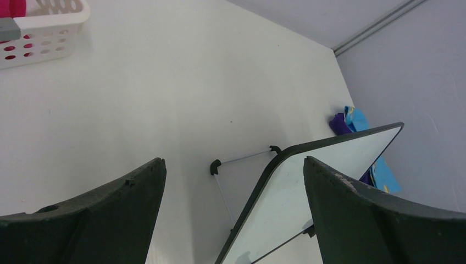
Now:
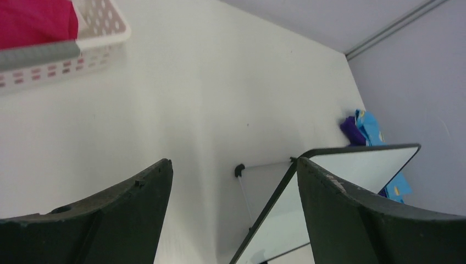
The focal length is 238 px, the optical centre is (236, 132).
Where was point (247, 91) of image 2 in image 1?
[228, 84]
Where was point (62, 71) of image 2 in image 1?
[6, 58]
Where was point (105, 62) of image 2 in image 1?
[63, 49]
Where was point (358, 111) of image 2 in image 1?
[347, 107]
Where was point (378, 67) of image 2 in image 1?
[367, 63]
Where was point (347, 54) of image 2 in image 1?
[335, 49]
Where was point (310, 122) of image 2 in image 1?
[296, 118]
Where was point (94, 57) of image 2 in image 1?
[46, 42]
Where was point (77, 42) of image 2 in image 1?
[16, 19]
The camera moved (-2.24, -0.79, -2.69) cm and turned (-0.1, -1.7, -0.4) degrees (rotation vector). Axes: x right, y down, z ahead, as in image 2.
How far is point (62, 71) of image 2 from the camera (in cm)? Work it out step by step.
Same point in image 1: (6, 58)
Lens distortion: small
With the camera's turn undone = (6, 58) rotated by (0.1, 1.7, 0.4) degrees = (20, 58)
Disparity in x = 20 - 62 = -42 px
Pixels from centre = 20 - 236 = -216 px
Depth = (focal length * move right - pixels from centre * move ahead) / disparity = (238 * (-2.24) - (-216) * (-2.69)) / (-42) = (-533.12 - 581.04) / (-42) = -1114.16 / (-42) = 26.5 cm
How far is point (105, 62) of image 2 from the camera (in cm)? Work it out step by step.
Same point in image 1: (63, 49)
Lens distortion: small
With the camera's turn undone = (63, 49) rotated by (0.1, 1.7, 0.4) degrees = (74, 49)
Disparity in x = 74 - 105 = -31 px
Pixels from centre = 74 - 236 = -162 px
Depth = (focal length * move right - pixels from centre * move ahead) / disparity = (238 * (-2.24) - (-162) * (-2.69)) / (-31) = (-533.12 - 435.78) / (-31) = -968.9 / (-31) = 31.3 cm
